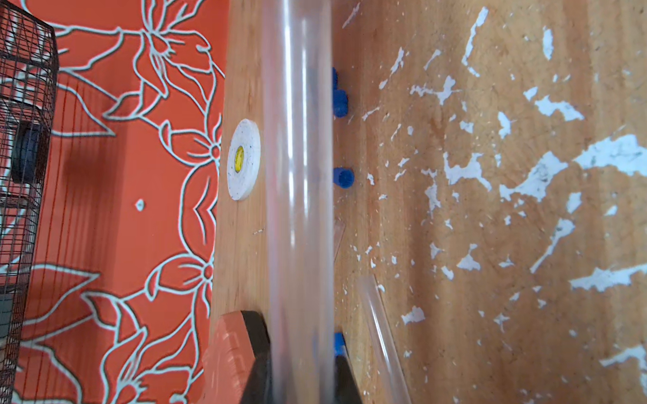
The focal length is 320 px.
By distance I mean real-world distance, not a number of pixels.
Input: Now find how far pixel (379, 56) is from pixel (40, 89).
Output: ~552 millimetres
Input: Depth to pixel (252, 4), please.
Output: ~553 millimetres
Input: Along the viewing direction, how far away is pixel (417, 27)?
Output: ~233 millimetres
